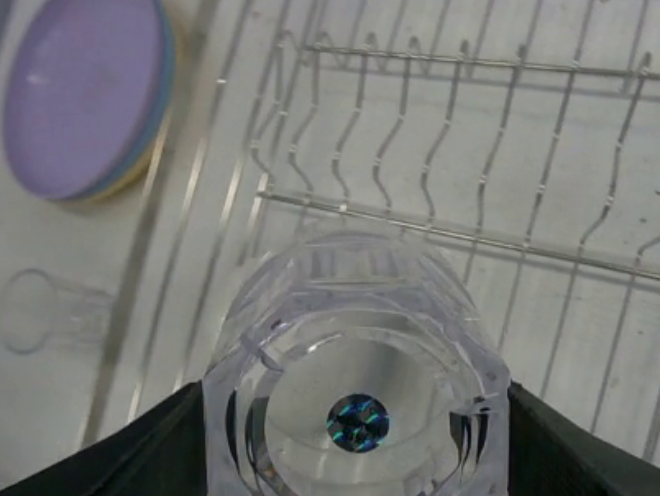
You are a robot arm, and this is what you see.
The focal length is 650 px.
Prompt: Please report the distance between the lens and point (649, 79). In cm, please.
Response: 37.4 cm, roughly.

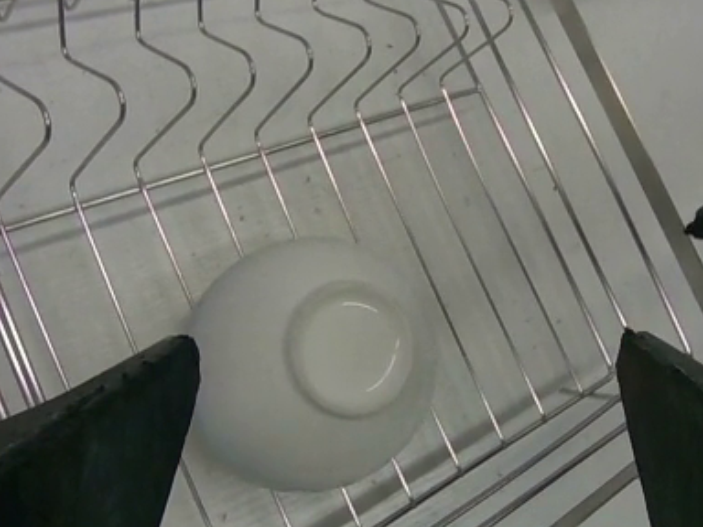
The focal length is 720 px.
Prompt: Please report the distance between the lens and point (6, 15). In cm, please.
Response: 37.0 cm, roughly.

